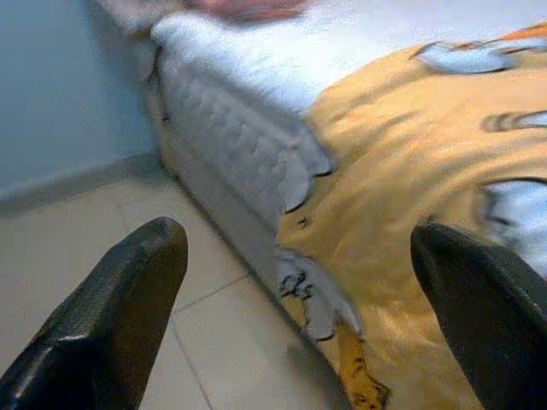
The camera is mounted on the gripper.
1. Estimate how far from the lens point (334, 58) is. Answer in inches. Just the number.
23.6
2. How far away does point (404, 396) sit from the point where this was shot in inches? Just the number.
14.7
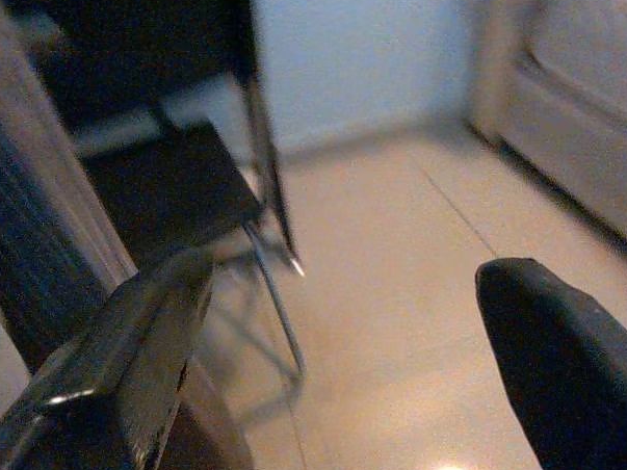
3. Estimate how far from the lens point (550, 104) is. Answer in inches. Just the number.
40.1
4. How far away does point (598, 376) sit from the point where this was shot in inches? Just the number.
2.5
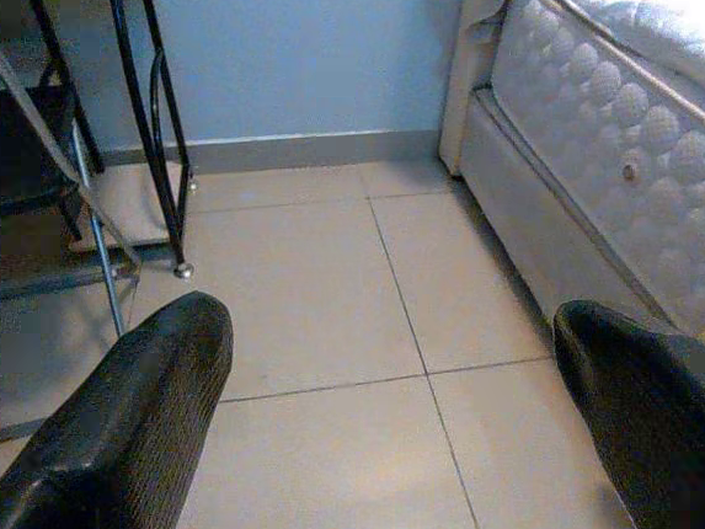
5. Estimate how far from the lens point (544, 272) is. Answer in inches. Just the number.
35.5
6. How far away does point (60, 350) sit from the point where this was shot in inches? Just the number.
35.7
